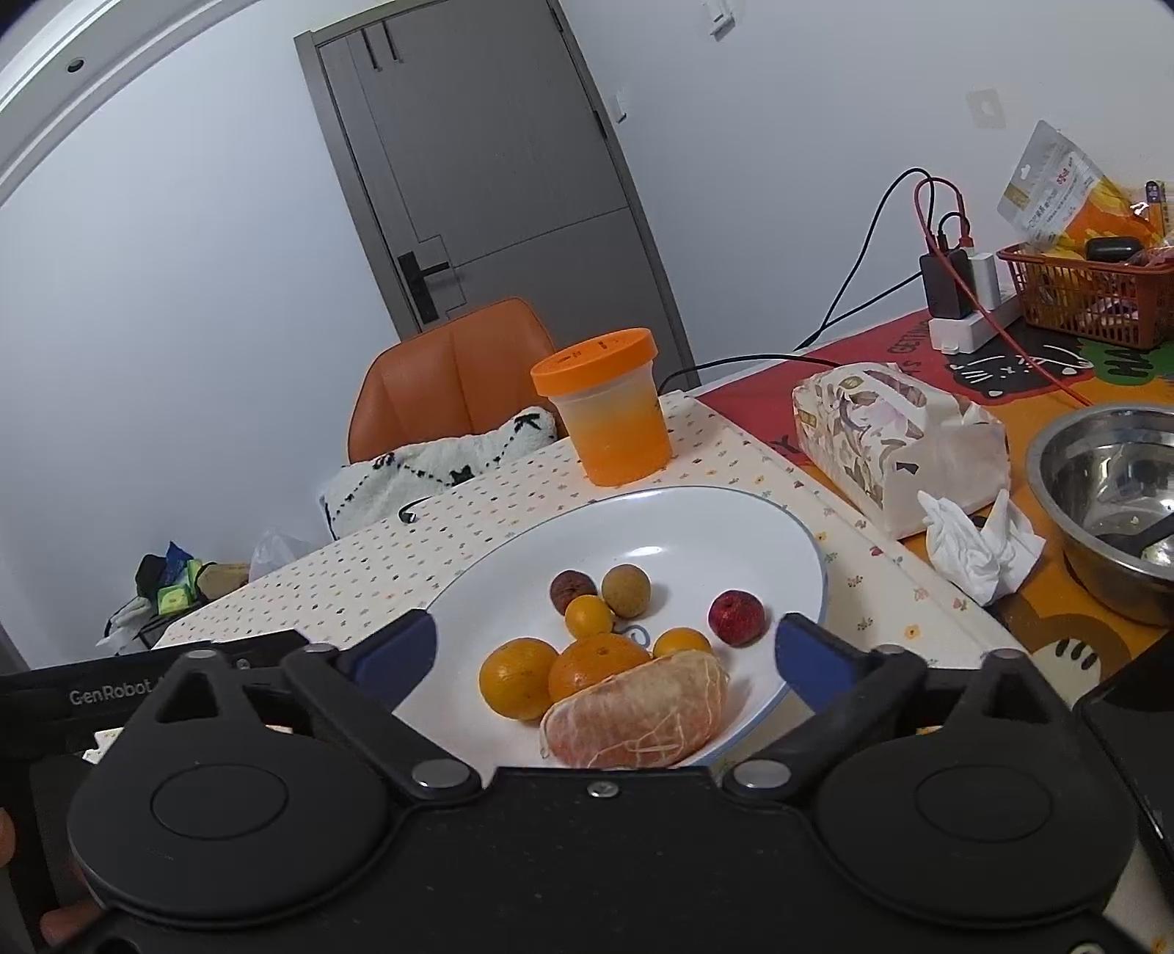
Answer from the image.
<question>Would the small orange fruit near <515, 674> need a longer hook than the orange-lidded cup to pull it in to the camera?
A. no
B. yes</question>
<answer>A. no</answer>
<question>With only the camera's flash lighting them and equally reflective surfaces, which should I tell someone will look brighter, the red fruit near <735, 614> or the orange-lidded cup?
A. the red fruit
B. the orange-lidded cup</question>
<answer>A. the red fruit</answer>
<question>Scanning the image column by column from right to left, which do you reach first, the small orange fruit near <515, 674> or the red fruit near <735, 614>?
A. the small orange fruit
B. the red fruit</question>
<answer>B. the red fruit</answer>
